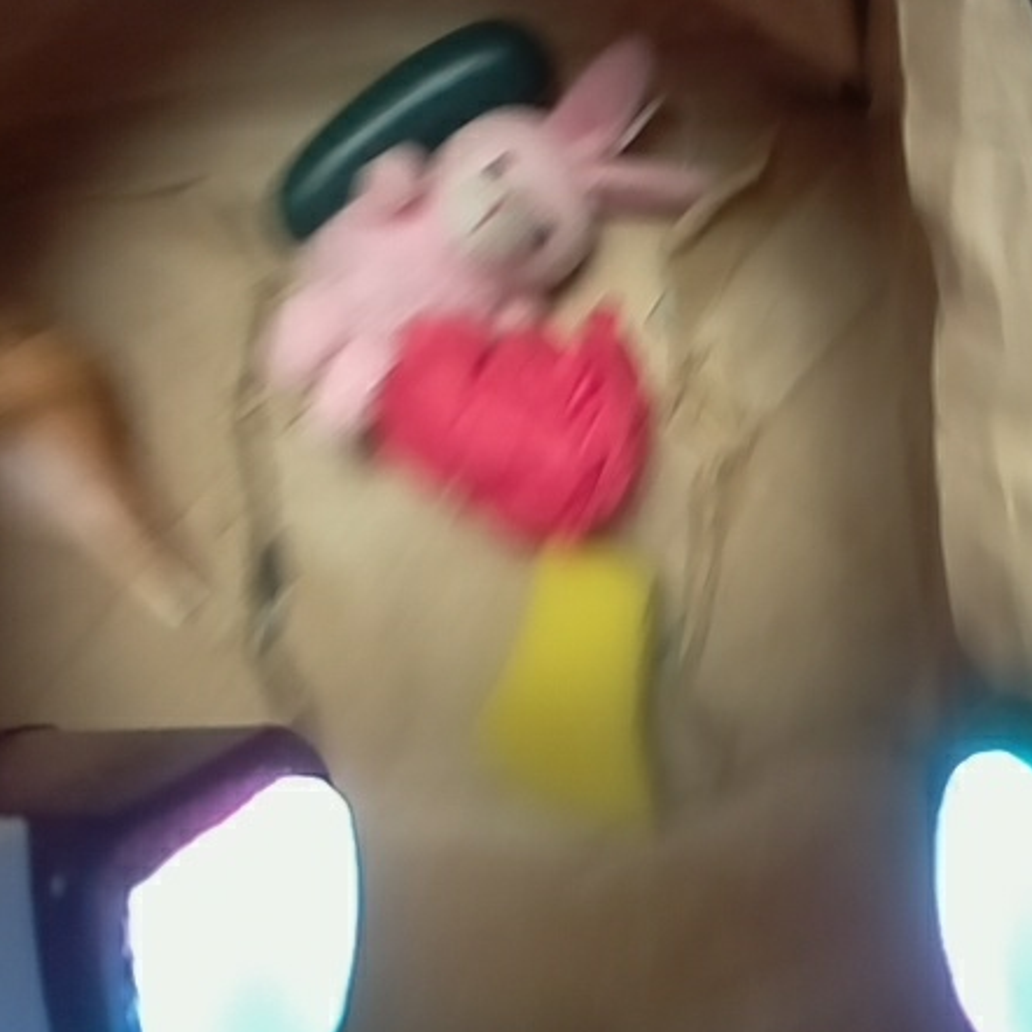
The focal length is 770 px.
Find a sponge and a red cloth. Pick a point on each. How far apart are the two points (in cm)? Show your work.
Sponge: at (577, 675), depth ~ 16.4 cm
Red cloth: at (521, 423), depth ~ 14.6 cm
Offset in the image plane ~ 5.3 cm
Depth offset = 16.4 - 14.6 = 1.8 cm
Total distance = sqrt(offset in the image plane**2 + depth offset**2) = sqrt(5.3**2 + 1.8**2) = 5.6 cm
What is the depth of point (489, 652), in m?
0.190
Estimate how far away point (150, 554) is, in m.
0.185
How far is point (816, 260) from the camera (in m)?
0.188
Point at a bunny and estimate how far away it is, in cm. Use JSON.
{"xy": [482, 215], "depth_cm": 15.8}
